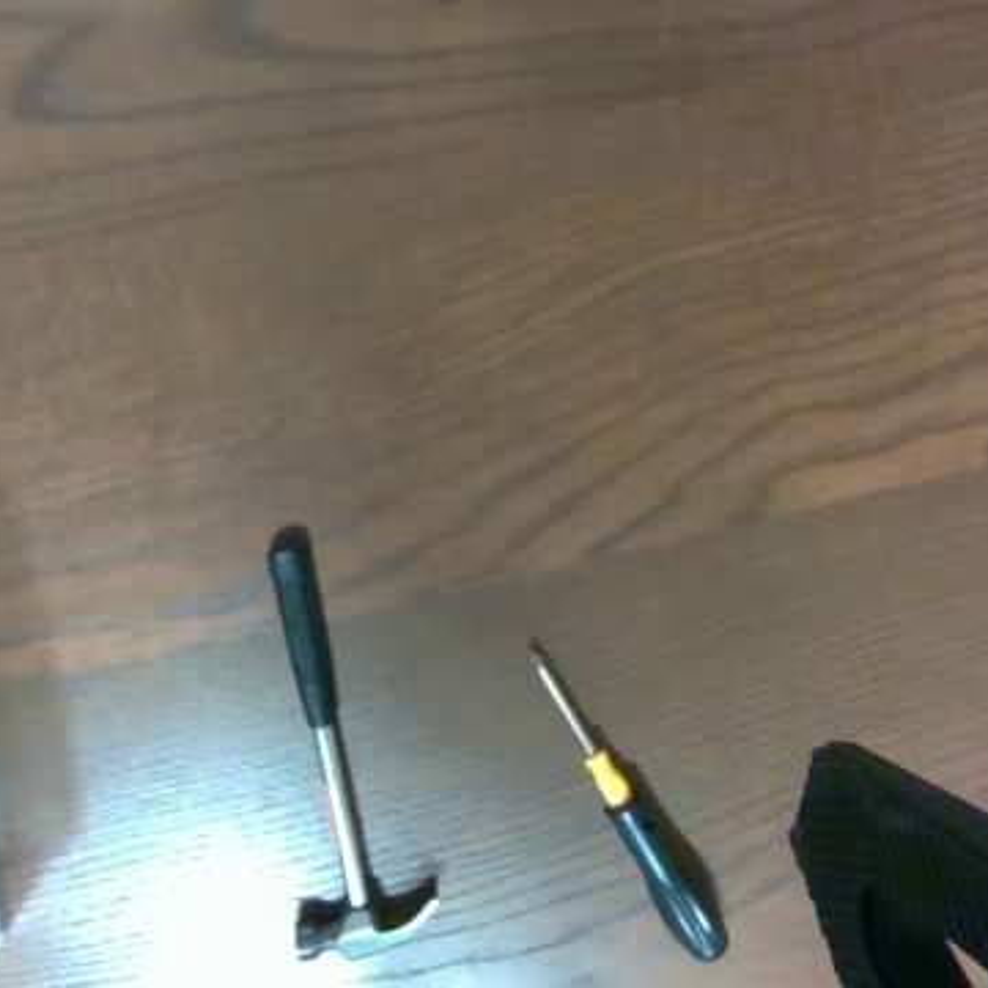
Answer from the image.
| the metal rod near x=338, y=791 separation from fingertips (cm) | 31.7 |
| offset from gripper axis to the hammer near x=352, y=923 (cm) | 0.7 left, 26.6 down |
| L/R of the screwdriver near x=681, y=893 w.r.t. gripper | right |
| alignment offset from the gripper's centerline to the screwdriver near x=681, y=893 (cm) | 13.4 right, 24.3 down |
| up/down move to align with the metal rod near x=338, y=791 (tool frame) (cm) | 21.5 down |
